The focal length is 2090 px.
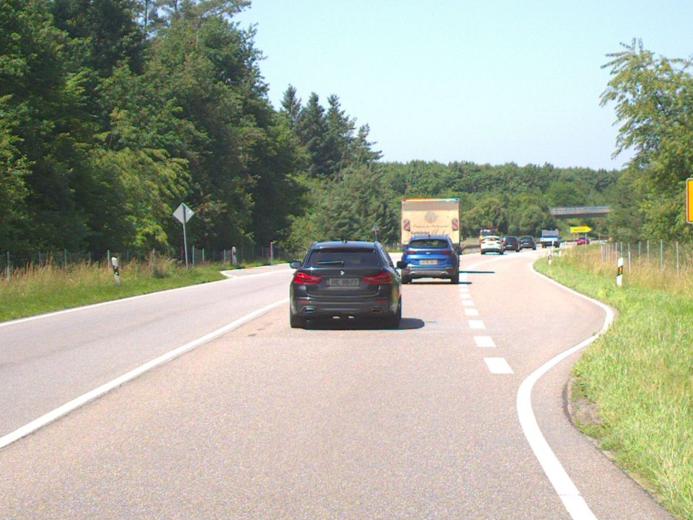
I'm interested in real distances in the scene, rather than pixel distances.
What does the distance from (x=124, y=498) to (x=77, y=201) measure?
6201 centimetres

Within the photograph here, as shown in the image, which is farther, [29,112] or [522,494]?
[29,112]

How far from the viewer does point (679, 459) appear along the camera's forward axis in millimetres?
13601

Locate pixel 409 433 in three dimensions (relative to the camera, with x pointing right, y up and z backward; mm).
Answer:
(493, -1350, -16334)

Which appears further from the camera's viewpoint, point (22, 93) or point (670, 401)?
point (22, 93)

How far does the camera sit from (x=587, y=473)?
13.7m

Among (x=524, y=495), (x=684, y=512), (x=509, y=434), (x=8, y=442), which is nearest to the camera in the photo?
(x=684, y=512)

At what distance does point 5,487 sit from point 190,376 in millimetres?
9736

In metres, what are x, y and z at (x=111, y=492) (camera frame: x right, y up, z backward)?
(-1.40, -1.38, -12.47)

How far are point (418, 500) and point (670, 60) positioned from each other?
6144cm

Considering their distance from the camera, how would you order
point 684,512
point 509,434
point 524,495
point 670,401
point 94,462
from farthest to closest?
point 670,401 → point 509,434 → point 94,462 → point 524,495 → point 684,512

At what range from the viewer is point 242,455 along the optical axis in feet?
48.2

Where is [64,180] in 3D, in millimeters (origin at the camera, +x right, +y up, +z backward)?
(-9850, 2751, -73309)

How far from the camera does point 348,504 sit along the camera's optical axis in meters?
12.0

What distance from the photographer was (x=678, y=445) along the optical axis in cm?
1428

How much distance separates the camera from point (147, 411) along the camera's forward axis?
18101mm

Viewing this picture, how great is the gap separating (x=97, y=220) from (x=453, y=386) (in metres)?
54.9

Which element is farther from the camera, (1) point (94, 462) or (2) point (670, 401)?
(2) point (670, 401)

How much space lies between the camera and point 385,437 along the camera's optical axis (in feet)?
52.1

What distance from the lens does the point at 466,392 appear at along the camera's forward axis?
2071 cm

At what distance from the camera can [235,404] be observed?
18907 millimetres

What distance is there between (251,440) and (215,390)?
4932 mm

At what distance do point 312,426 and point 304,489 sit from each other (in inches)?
168
